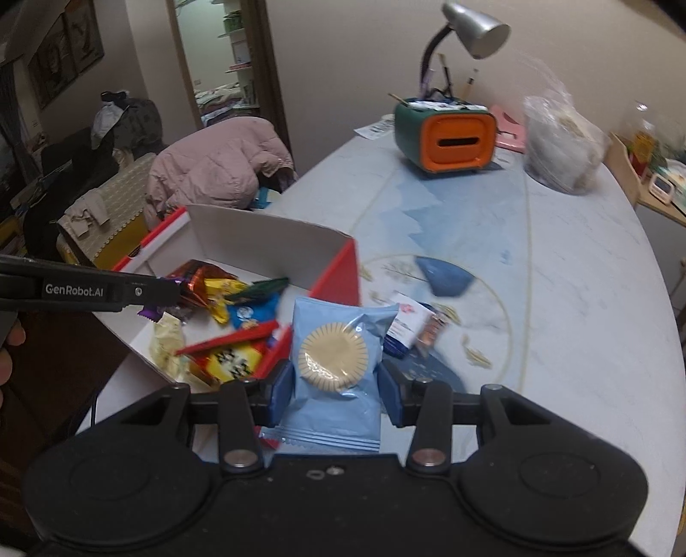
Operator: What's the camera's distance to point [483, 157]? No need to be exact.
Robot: Approximately 0.59 metres.
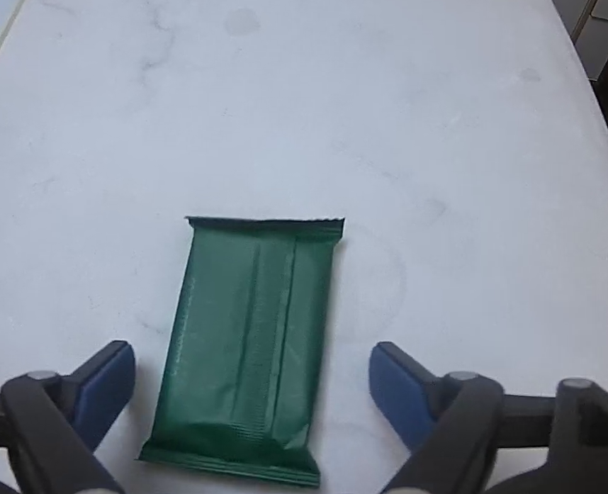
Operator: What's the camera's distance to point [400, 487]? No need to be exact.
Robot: Approximately 0.06 metres.
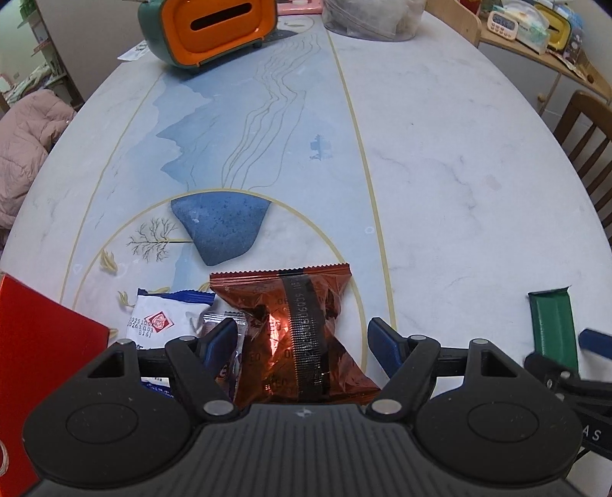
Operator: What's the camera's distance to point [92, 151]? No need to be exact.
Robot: Approximately 0.29 metres.
